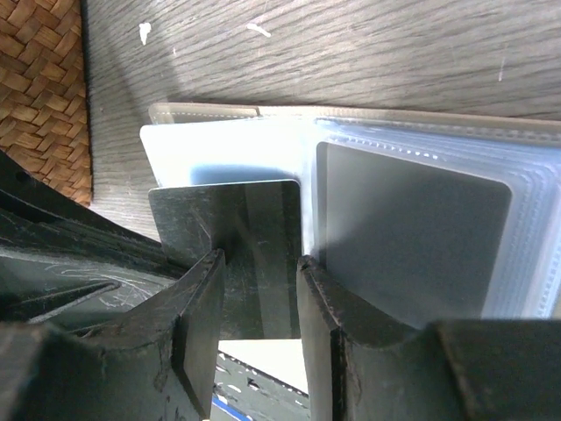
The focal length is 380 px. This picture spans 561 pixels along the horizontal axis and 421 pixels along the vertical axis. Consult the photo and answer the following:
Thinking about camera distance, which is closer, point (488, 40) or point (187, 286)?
point (488, 40)

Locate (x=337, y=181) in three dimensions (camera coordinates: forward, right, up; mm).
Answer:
(120, 18, 9)

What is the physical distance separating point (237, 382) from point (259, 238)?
15.0cm

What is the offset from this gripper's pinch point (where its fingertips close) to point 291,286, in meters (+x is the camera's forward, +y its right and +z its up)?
(0.004, 0.013, -0.011)

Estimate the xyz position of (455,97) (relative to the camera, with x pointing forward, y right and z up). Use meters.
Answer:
(0.091, 0.041, 0.027)

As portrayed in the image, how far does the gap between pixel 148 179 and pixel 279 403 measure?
0.151 m

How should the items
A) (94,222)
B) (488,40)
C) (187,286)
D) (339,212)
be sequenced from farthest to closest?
(94,222) → (339,212) → (187,286) → (488,40)

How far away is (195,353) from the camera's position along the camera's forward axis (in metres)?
0.092

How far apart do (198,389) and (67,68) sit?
16.8 centimetres

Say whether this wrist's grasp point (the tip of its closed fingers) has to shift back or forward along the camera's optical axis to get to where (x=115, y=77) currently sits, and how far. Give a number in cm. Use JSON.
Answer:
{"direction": "forward", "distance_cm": 3.6}

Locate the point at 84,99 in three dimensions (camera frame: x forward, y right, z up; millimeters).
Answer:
(204, -108, 61)

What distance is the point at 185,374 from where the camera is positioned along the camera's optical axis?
0.081 m

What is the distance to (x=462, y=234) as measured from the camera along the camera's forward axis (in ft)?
0.326

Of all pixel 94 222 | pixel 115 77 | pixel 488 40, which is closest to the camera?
pixel 488 40

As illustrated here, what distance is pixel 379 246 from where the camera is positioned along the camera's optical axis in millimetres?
119

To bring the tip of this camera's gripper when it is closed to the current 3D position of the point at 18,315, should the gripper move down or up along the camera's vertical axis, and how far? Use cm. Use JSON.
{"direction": "down", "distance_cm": 2.1}

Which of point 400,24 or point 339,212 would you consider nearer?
point 400,24

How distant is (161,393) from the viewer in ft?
0.210

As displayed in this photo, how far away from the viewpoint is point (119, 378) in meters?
0.048

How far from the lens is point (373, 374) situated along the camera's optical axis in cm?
5.0

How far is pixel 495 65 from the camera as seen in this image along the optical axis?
8.3cm

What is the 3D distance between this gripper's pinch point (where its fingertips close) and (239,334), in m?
0.042

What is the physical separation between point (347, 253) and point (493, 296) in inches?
1.75

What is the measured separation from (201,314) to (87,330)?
0.081 meters

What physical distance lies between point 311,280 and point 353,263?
2.4 centimetres

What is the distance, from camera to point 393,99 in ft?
0.331

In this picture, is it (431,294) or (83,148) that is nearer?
(431,294)
